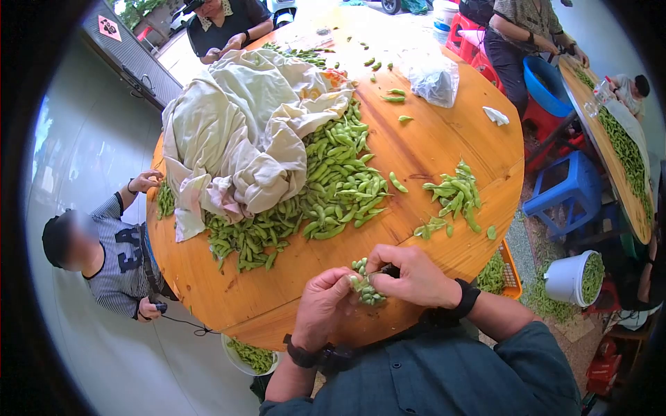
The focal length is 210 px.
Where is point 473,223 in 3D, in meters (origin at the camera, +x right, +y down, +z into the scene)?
(0.220, 0.027, 0.335)

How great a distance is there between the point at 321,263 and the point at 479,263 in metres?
0.289

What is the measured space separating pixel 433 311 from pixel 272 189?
12.28 inches

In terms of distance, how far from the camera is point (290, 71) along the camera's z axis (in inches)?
15.90

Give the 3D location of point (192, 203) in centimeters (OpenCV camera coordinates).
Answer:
(-29.7, -0.9, 32.2)

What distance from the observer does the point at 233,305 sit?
1.196 ft

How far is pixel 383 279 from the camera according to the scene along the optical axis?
26.2cm

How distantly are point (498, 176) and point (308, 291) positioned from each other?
0.414 metres

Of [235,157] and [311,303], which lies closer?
[311,303]

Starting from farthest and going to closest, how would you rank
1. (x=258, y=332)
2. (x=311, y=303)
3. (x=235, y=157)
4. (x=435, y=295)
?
(x=258, y=332) > (x=235, y=157) > (x=311, y=303) > (x=435, y=295)

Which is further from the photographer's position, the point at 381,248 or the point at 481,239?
the point at 481,239

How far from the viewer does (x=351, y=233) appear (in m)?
0.370

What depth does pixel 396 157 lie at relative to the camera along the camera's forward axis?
0.399m

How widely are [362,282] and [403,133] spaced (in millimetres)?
302

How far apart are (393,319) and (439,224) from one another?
18.2 centimetres

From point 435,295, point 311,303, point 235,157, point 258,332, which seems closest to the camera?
point 435,295

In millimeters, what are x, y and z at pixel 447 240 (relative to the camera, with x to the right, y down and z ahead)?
(172, 57, 343)

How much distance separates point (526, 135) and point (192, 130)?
6.268 ft

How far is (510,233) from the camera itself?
3.334ft

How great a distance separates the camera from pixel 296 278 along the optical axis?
365 mm

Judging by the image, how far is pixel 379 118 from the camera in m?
0.434

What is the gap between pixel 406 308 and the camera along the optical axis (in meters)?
0.329

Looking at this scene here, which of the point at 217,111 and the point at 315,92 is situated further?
the point at 315,92
